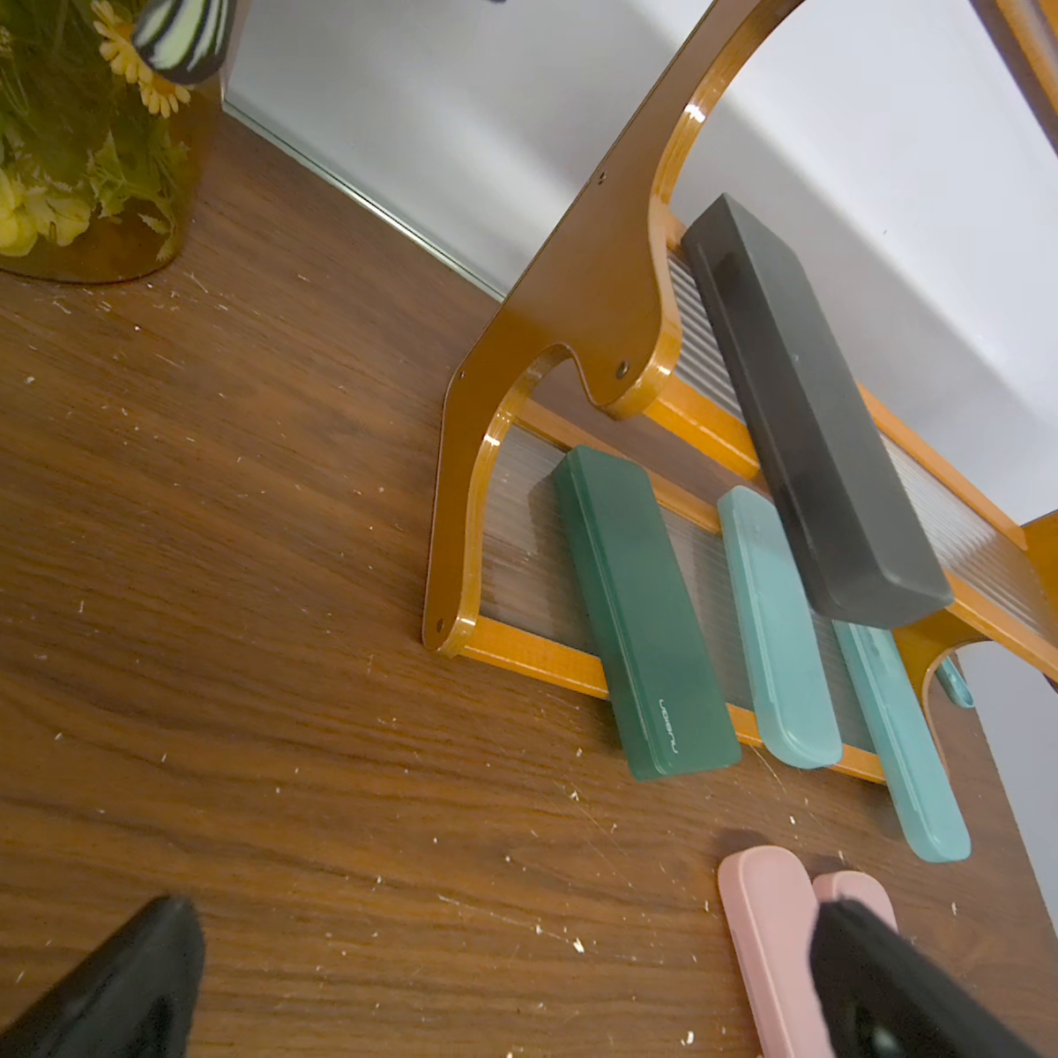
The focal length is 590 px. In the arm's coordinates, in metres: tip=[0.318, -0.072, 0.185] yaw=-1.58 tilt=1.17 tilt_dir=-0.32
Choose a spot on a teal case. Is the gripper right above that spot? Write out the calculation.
Teal case: pixel (667, 696)
Spot straight below the gripper: (240, 963)
Offset right in the picture ≈ 0.179 m
Offset up in the picture ≈ 0.121 m
Picture right, in the arm's axes = (cos(yaw), sin(yaw)) = (cos(-1.58), sin(-1.58)) = (-0.009, -1.000)
Picture up, in the arm's axes = (-sin(yaw), cos(yaw)) = (1.000, -0.009)
Move = offset right × picture right + offset up × picture up = 0.179 × (-0.009, -1.000) + 0.121 × (1.000, -0.009) = (0.119, -0.180) m
Target = tip + move = (0.318, -0.072) + (0.119, -0.180) = (0.437, -0.252) m
Distance to move = √(0.119² + (-0.180)²) = 0.216 m
Lined up (within 0.02 m)? 0.216 ≥ 0.02, so no
